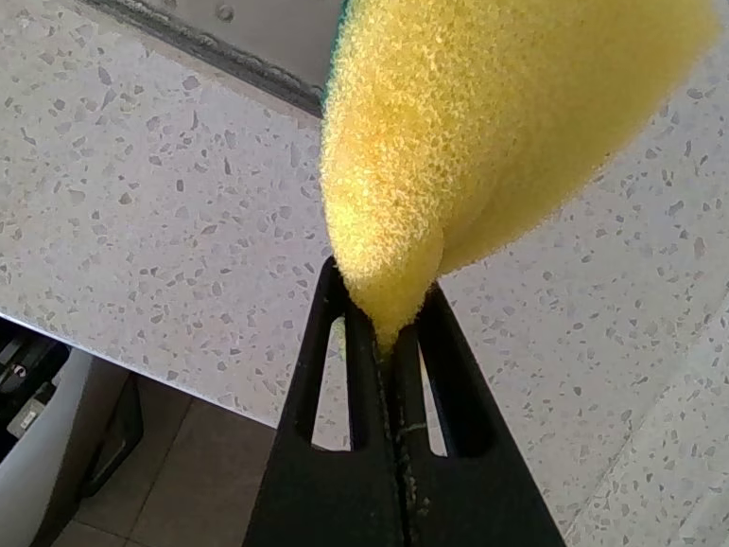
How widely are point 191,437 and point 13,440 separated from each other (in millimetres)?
338

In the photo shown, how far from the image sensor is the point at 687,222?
0.220 m

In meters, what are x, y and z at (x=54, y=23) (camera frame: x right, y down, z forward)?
(-0.093, -0.075, 0.179)

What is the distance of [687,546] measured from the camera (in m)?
0.201

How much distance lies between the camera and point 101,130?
18.8cm

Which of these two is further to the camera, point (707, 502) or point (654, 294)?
point (654, 294)

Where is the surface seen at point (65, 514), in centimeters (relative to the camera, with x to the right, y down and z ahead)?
(-48.1, 38.6, 93.6)

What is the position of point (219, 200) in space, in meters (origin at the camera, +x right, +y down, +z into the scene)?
(-0.047, -0.024, 0.198)

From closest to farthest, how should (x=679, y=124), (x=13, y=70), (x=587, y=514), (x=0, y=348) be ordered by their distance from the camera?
(x=13, y=70)
(x=679, y=124)
(x=587, y=514)
(x=0, y=348)

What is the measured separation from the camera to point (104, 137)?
0.618 feet

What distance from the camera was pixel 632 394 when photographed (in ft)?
0.767

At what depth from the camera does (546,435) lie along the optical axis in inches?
9.21

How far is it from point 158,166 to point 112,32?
0.041 m

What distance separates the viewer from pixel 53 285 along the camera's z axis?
0.197 metres

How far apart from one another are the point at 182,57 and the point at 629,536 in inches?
8.65

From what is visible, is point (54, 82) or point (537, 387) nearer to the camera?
point (54, 82)

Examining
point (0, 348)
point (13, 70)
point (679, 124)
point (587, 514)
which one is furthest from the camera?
point (0, 348)

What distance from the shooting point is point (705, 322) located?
23.0 cm

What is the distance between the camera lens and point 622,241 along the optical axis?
219 mm

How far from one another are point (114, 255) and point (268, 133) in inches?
2.53

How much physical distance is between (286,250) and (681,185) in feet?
0.443

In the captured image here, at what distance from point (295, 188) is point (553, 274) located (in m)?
0.094

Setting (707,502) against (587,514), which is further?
(587,514)
